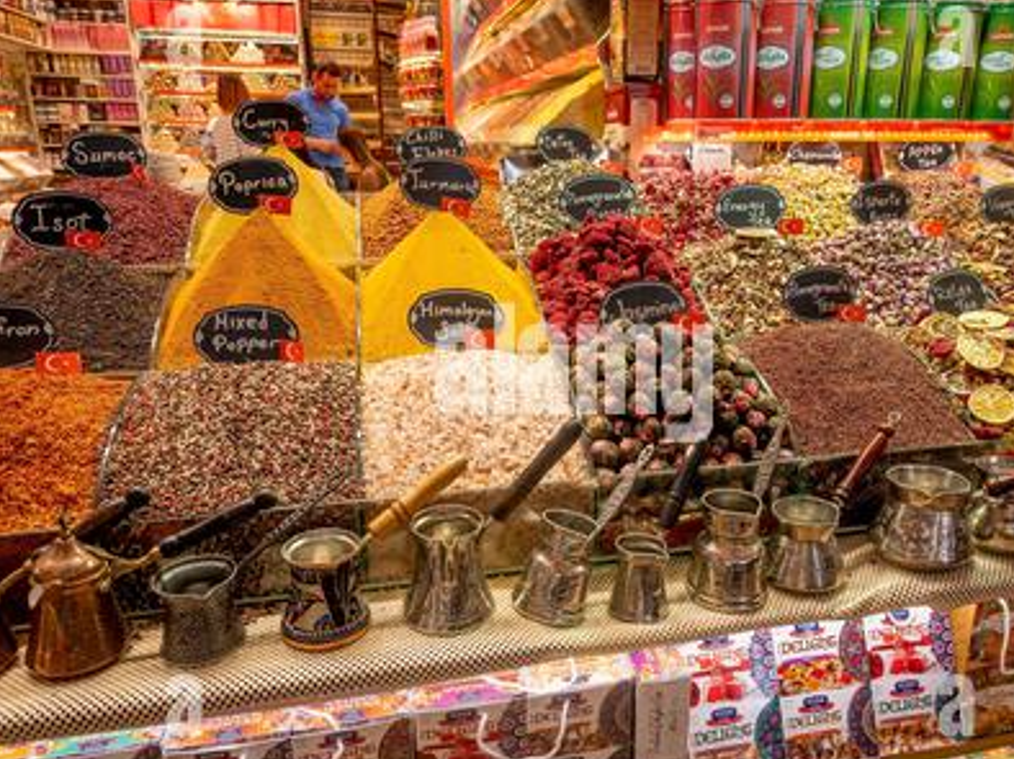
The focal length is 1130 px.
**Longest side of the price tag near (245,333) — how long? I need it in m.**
0.149

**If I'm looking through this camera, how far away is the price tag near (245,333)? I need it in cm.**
159.5

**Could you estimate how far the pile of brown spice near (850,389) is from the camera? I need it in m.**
1.605

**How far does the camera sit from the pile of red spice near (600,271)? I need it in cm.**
178.1

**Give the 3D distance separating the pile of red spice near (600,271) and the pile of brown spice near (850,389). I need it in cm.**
43.4

